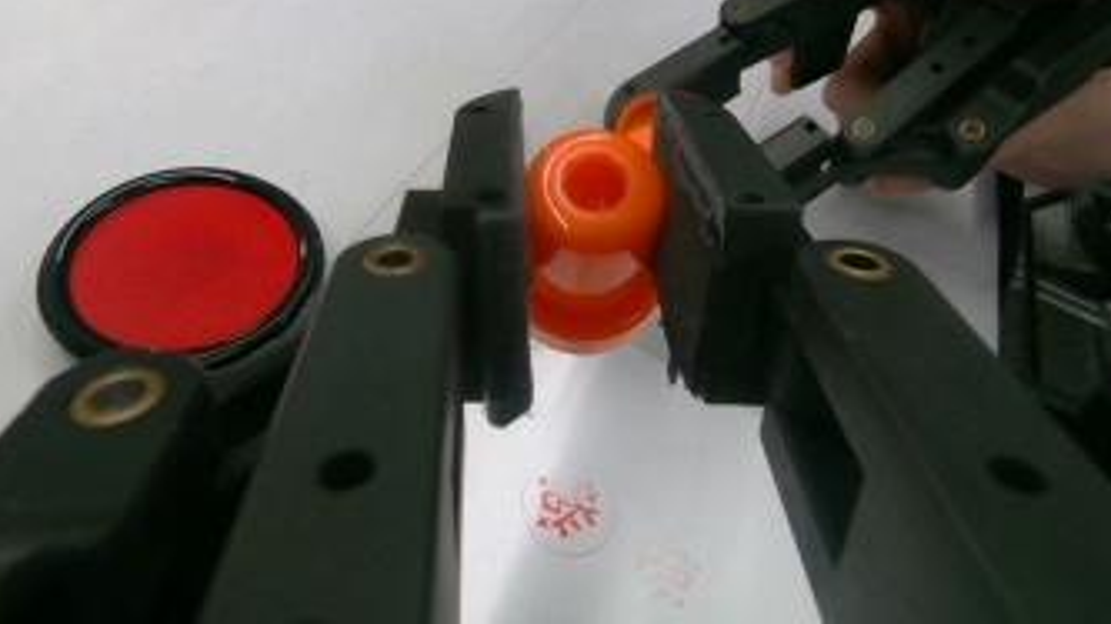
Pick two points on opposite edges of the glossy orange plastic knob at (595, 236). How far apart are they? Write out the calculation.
True size ≈ 3.1 cm
Edges: (595, 131), (595, 348)
Size in pixels = 348 - 131 = 217 px
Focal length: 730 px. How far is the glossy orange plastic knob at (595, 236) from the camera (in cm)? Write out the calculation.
Distance = focal length × true size / size in pixels = 730 × 3.1 / 217 = 10.4 cm
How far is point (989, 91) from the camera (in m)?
0.159
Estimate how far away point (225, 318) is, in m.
0.180
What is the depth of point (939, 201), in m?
0.293
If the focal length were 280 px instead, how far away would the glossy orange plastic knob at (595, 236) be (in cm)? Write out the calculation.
Distance = focal length × true size / size in pixels = 280 × 3.1 / 217 = 4.0 cm
